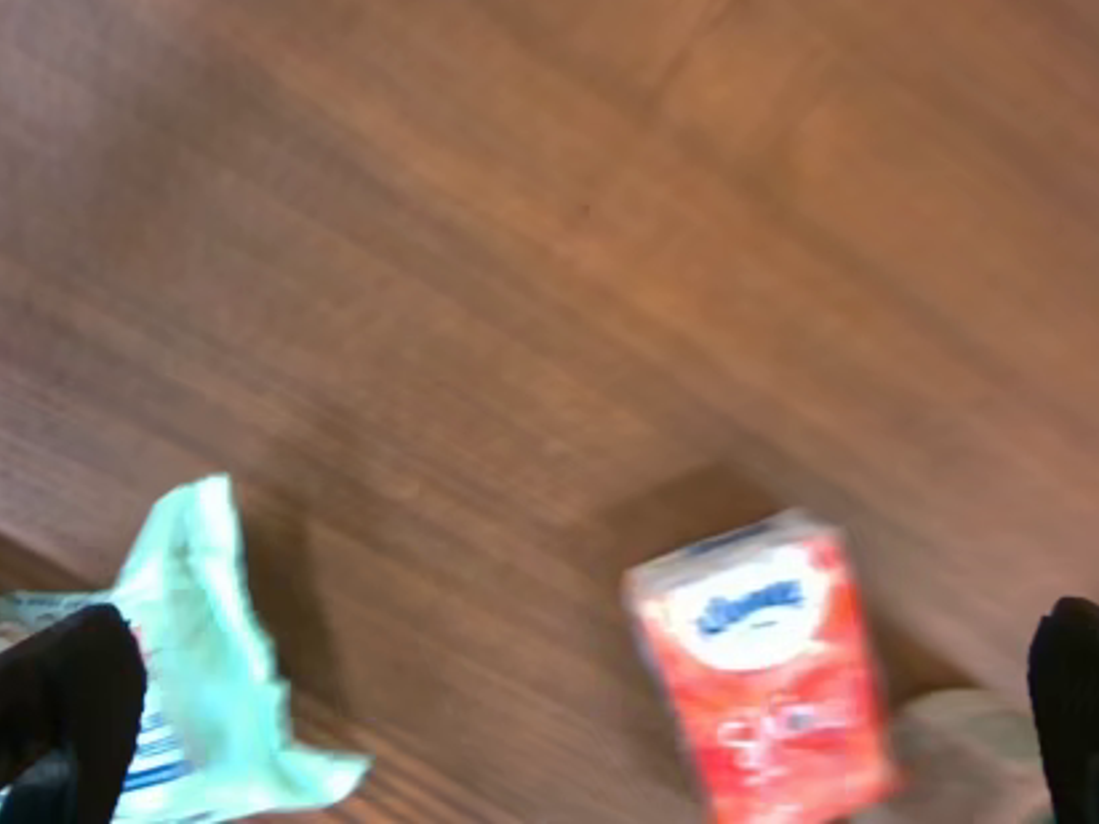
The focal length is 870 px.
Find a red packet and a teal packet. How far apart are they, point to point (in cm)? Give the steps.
Red packet: at (745, 609), depth ~ 21.4 cm
Teal packet: at (196, 766), depth ~ 20.0 cm
Difference in the image plane ~ 13.4 cm
Depth difference = 21.4 - 20.0 = 1.4 cm
Straight-line distance = sqrt(difference in the image plane**2 + depth difference**2) = sqrt(13.4**2 + 1.4**2) = 13.5 cm
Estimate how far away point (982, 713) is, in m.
0.249
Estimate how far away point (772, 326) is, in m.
0.247
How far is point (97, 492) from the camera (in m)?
0.208
